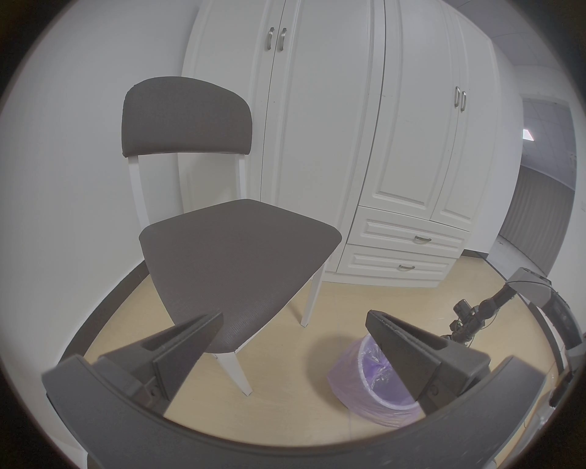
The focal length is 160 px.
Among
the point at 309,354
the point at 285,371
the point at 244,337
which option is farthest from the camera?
the point at 309,354

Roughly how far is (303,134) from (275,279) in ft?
1.70

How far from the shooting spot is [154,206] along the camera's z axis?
2.269 feet

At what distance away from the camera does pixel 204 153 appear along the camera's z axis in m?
0.55

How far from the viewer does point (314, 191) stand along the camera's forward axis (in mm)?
606

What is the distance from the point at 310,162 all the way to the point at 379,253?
1.760 ft

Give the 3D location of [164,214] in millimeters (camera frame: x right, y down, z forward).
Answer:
(-760, -122, 779)

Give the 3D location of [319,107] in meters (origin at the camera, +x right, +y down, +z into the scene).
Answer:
(0.096, -0.446, 0.457)

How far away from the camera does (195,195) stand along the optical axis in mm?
640

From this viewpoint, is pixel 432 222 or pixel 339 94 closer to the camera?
pixel 339 94

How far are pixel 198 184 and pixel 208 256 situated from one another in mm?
534

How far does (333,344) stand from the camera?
52.8cm

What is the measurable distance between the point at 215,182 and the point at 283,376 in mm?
773

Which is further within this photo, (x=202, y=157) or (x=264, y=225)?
(x=202, y=157)

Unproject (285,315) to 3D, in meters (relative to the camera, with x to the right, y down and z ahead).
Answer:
(-0.028, 0.343, 0.633)

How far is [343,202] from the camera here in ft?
2.03

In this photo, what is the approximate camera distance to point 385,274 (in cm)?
78.3

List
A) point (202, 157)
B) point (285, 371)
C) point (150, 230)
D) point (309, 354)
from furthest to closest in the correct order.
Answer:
1. point (202, 157)
2. point (309, 354)
3. point (285, 371)
4. point (150, 230)

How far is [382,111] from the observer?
1.425 ft

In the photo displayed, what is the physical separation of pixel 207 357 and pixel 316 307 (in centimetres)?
49.6

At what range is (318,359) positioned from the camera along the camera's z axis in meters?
0.47

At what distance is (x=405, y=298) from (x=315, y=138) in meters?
0.95

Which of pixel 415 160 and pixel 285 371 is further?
pixel 415 160
